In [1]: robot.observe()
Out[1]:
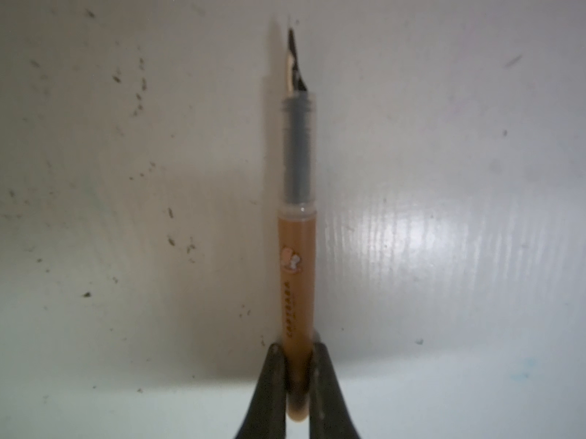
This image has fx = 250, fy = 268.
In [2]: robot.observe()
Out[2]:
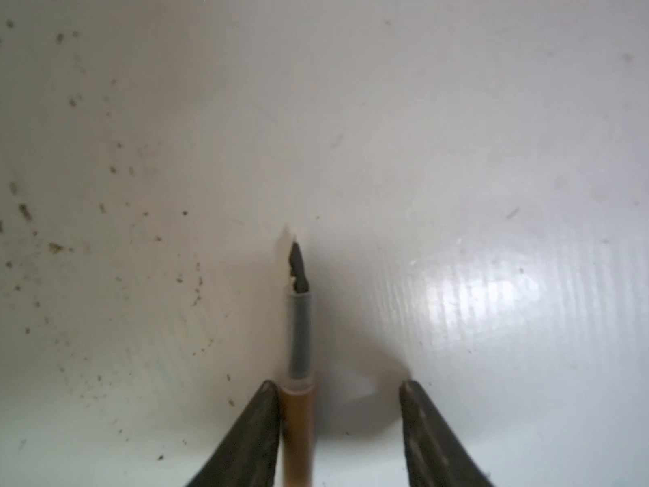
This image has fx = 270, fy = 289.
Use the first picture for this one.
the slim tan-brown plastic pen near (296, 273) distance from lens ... 7.8cm.
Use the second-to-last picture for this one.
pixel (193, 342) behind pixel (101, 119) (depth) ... 2.5cm.
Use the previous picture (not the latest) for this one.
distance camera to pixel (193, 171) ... 7.5cm.
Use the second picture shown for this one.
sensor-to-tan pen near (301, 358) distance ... 9.4cm.
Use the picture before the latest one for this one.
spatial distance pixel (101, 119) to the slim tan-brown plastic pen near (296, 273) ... 7.0cm.
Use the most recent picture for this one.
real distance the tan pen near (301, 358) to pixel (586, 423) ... 10.2cm.
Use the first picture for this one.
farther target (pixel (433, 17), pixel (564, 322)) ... Pixel (564, 322).
